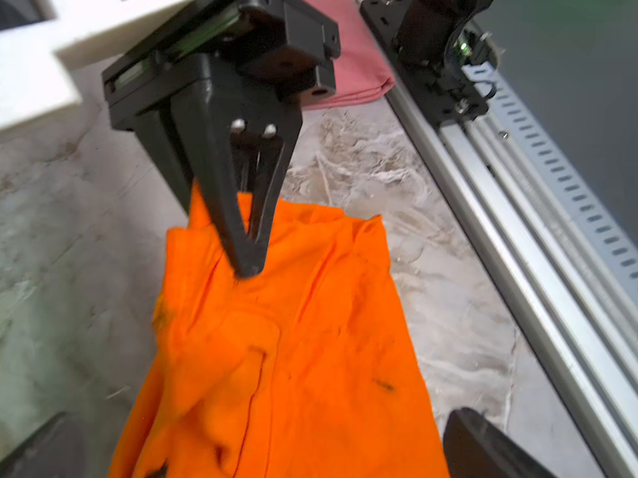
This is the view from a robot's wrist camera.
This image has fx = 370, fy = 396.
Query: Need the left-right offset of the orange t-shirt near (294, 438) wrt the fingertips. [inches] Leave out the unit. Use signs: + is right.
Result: 0.6
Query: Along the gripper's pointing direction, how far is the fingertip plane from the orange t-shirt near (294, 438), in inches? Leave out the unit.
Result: 3.4
